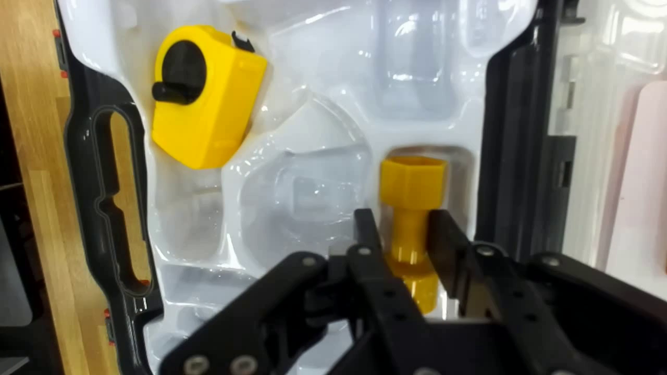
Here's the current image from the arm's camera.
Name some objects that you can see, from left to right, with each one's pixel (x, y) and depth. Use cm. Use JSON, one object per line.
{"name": "white plastic tray", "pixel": [263, 135], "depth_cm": 17.2}
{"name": "black plastic tool case", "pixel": [523, 190], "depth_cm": 14.7}

